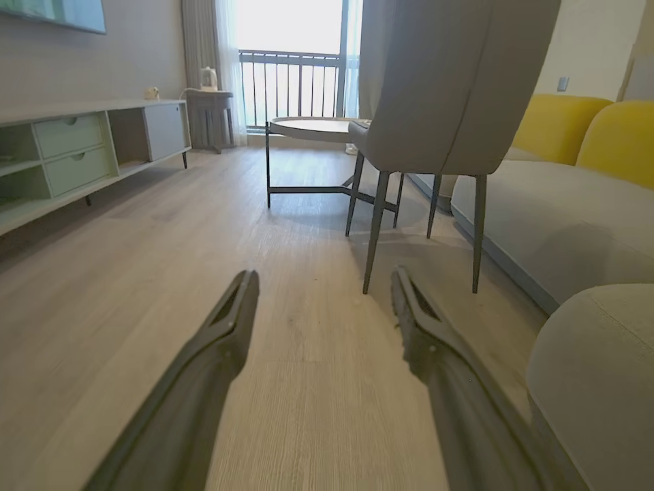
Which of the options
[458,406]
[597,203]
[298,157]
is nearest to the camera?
[458,406]

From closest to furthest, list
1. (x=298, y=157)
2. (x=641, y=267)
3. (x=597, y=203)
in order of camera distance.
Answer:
(x=641, y=267), (x=597, y=203), (x=298, y=157)

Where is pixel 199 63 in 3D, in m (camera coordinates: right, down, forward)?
(-1.290, -1.855, 3.292)

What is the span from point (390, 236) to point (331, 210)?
1.417ft

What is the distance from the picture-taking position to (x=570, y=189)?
105.9 centimetres

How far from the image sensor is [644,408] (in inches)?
15.69

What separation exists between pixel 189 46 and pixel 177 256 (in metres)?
2.895

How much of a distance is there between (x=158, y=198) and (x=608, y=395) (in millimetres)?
2139

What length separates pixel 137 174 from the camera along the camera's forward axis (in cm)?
246.9

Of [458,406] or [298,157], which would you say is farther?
[298,157]

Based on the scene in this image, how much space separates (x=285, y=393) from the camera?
0.758m

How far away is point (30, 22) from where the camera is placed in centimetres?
156.6

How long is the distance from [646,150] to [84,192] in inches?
96.33

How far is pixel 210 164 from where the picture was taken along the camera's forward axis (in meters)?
2.834

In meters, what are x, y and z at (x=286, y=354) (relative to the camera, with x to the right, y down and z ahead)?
(-0.105, 0.282, 0.871)

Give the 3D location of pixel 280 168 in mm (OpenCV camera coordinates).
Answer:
(-378, -633, 2674)

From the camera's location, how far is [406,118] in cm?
87.9

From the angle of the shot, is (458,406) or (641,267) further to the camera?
(641,267)

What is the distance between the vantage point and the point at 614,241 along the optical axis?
76.8 centimetres

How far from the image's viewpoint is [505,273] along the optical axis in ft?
4.155

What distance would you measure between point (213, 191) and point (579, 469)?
2.085 metres

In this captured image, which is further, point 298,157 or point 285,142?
point 285,142

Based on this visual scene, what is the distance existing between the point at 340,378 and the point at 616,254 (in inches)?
28.22
